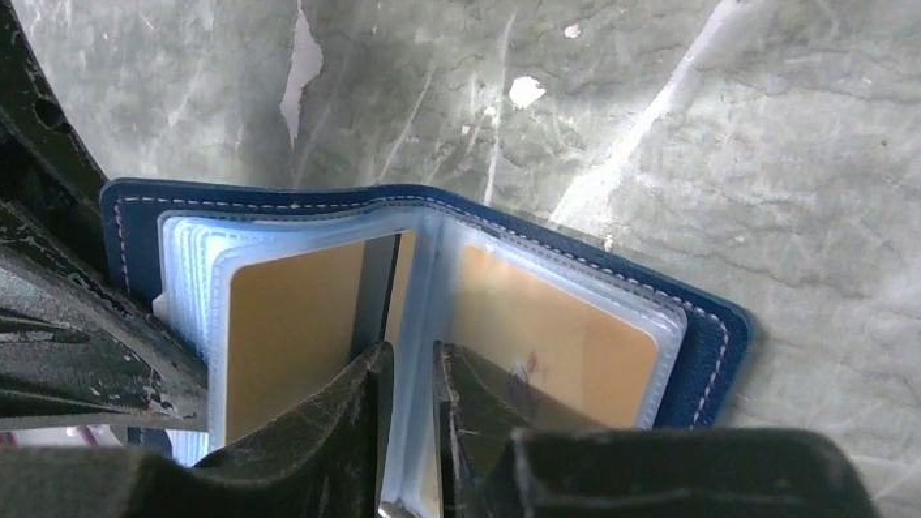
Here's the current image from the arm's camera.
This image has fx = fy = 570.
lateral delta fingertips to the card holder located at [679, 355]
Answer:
54 mm to the right.
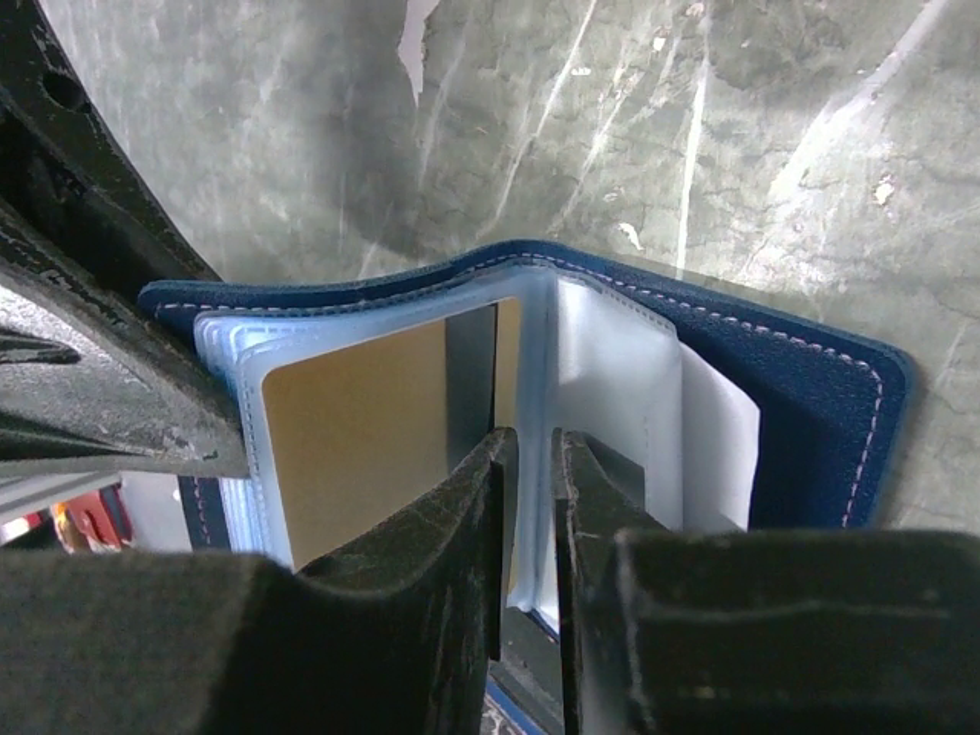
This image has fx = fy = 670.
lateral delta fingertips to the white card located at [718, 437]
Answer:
34 mm to the right.
